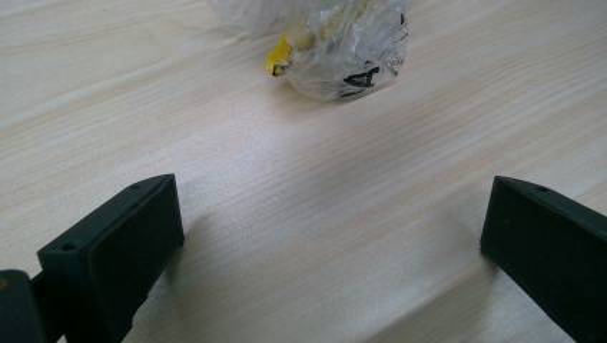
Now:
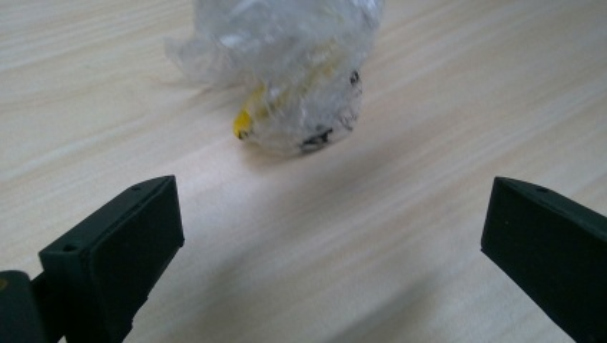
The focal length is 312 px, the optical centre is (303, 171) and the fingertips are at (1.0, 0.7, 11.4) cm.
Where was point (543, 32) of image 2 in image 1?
out of view
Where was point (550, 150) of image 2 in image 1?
out of view
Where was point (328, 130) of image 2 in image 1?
[374, 69]
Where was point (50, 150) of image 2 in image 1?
[64, 93]
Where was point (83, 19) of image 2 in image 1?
out of view
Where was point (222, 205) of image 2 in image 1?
[250, 152]
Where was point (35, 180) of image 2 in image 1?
[47, 123]
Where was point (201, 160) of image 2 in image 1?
[227, 106]
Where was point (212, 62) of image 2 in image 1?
[250, 2]
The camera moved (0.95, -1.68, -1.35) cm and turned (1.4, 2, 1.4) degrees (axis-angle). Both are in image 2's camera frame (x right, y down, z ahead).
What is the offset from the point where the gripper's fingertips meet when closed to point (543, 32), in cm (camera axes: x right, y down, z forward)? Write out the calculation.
Same point in image 1: out of view, so can't triangulate
Estimated depth ≈ 17.2 cm
Right of the camera ≈ 13.4 cm
Down from the camera ≈ -7.8 cm
Offset = (right, down, depth) - fingertips = (13.4, -7.8, 17.2) - (1.0, 0.7, 11.4) = (12.4, -8.5, 5.8) cm
If I closed now, would that point be between the fingertips? no
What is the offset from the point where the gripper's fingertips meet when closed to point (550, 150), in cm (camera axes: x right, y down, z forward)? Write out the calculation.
Same point in image 1: out of view, so can't triangulate
Estimated depth ≈ 13.6 cm
Right of the camera = (x - centre x) * depth / focal length = (550 - 303) * 13.6 / 312 = 10.8 cm
Down from the camera = (y - centre y) * depth / focal length = (150 - 171) * 13.6 / 312 = -0.9 cm
Offset = (right, down, depth) - fingertips = (10.8, -0.9, 13.6) - (1.0, 0.7, 11.4) = (9.8, -1.6, 2.2) cm
If I closed now, would that point be between the fingertips? no
